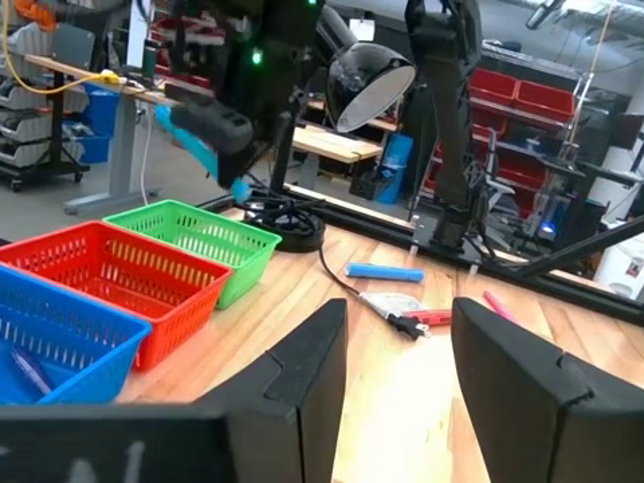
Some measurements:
From the camera's view, to which side is the gripper displaced from the blue marker at [242, 185], right or left?
1. right
2. left
1
To come at the blue marker at [242, 185] from its side facing away from the gripper, should you approach it from its left or right, in the camera's view?
1. right
2. left
2
